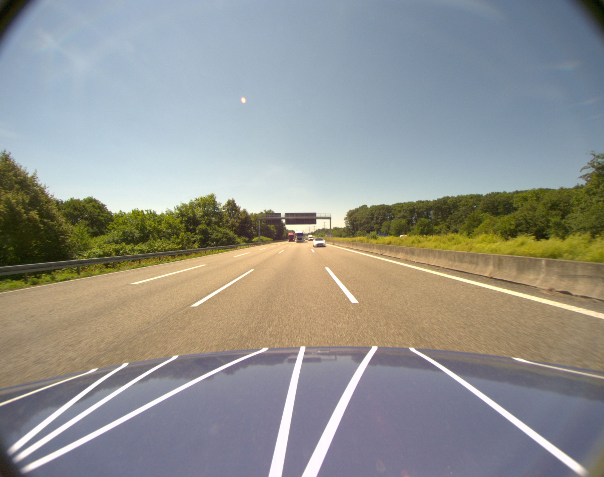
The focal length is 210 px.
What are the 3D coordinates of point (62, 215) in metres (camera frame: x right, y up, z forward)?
(-15.76, 1.67, 13.91)

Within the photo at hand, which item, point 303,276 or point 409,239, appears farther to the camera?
point 409,239

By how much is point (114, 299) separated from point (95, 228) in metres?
100

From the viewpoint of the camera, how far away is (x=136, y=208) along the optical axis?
22933 mm

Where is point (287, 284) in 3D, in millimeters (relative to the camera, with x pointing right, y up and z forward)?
(-566, -1581, 7596)

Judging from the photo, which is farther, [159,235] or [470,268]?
[159,235]

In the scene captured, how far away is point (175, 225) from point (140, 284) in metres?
18.7

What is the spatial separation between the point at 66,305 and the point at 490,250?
14.3 meters

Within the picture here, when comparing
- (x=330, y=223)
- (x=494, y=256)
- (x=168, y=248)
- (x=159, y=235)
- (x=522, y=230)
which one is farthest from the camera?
(x=330, y=223)

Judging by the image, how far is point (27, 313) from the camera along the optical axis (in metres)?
5.32

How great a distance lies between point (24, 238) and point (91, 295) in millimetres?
9176

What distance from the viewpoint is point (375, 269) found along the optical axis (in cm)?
1039

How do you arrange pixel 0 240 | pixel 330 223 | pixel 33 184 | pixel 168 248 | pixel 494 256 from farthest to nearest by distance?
pixel 330 223 > pixel 168 248 > pixel 33 184 > pixel 0 240 > pixel 494 256

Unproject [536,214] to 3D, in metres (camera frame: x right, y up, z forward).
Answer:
(46.27, 5.27, 42.15)

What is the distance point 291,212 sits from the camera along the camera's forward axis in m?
63.5

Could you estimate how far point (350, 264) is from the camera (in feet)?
40.4

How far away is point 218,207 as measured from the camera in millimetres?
43246

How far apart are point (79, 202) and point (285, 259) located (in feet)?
344

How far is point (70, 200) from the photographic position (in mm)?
77631

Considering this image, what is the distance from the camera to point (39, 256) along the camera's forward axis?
12.4 meters

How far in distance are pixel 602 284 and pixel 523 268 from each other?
5.30 feet

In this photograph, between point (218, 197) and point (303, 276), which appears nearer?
point (303, 276)

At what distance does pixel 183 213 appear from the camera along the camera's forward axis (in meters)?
33.7
